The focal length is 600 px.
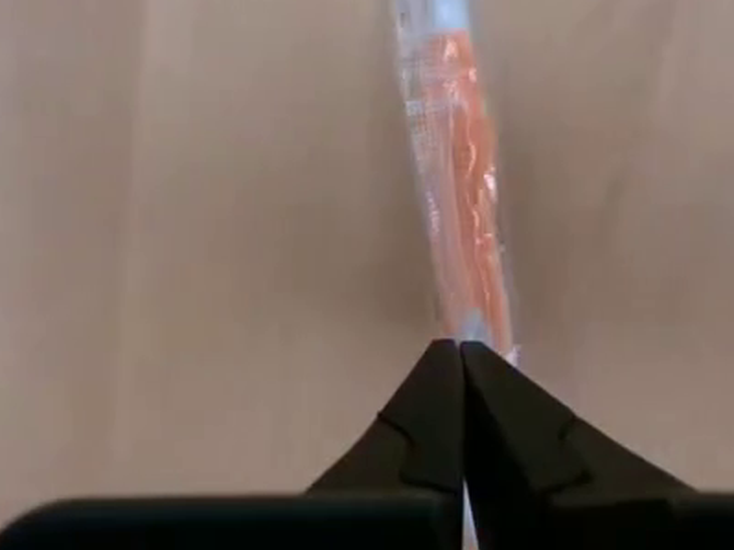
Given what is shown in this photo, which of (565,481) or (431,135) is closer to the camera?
(565,481)

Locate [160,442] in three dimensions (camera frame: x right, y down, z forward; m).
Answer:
(-0.045, 0.037, 0.135)

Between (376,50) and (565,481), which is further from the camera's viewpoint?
(376,50)

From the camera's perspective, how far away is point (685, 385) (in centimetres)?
12.1

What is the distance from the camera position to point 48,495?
0.14 meters

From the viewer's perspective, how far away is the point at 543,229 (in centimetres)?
11.5

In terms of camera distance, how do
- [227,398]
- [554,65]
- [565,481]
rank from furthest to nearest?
[227,398]
[554,65]
[565,481]

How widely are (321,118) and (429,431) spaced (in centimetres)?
6.6

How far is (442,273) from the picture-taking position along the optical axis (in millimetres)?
119

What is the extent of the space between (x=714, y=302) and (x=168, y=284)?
0.11 meters

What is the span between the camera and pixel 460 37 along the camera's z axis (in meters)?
0.11

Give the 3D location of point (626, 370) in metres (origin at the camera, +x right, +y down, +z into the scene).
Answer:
(0.054, 0.020, 0.121)

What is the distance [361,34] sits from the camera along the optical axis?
0.355 ft

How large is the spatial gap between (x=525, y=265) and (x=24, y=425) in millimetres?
114

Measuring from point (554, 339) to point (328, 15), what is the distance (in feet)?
0.25

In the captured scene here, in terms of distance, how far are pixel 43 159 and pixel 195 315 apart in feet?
0.14

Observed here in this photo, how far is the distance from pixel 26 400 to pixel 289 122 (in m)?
0.08

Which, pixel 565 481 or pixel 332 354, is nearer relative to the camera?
pixel 565 481

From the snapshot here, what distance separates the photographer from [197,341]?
0.13 m

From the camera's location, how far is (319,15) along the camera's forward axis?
0.11 meters

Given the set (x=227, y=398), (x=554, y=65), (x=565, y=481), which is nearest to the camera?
(x=565, y=481)

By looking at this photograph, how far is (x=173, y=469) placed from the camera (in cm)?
13.7

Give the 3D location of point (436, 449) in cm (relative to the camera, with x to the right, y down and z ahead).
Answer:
(0.8, 1.9, 6.6)
